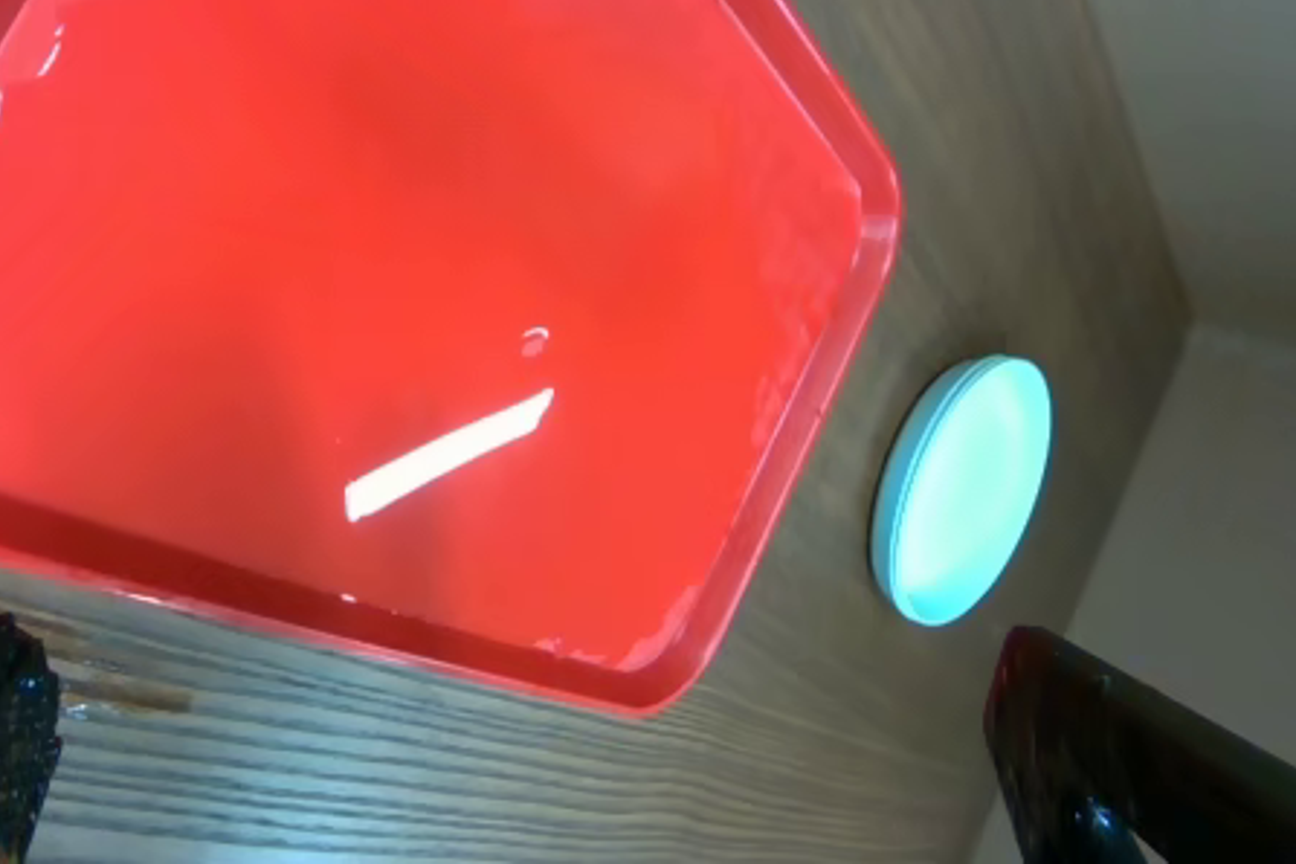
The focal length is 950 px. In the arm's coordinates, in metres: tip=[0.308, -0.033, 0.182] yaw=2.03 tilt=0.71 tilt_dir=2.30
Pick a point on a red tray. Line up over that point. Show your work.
Red tray: pixel (334, 288)
Where the gripper would land: (29, 308)
Error right in the image: about 0.088 m
Error up in the image: about -0.007 m, after correcting for the viewing angle (in raw pixels, the point is above the landing spot)
Image right, in the arm's axes = (cos(yaw), sin(yaw)) = (cos(2.03), sin(2.03)) = (-0.443, 0.896)
Image up, in the arm's axes = (-sin(yaw), cos(yaw)) = (-0.896, -0.443)
Move = error right * image right + error up * image up = 0.088 * (-0.443, 0.896) + (-0.007) * (-0.896, -0.443) = (-0.033, 0.082) m
Target = tip + move = (0.308, -0.033) + (-0.033, 0.082) = (0.275, 0.049) m
Distance to move = sqrt((-0.033)^2 + 0.082^2) = 0.088 m
Lined up already (within 0.02 m)? 0.088 >= 0.02, so no
